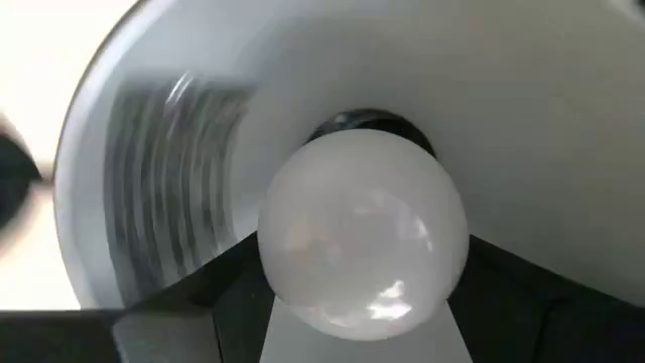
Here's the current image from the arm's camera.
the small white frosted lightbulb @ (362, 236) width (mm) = 51
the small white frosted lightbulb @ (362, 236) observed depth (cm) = 7.5
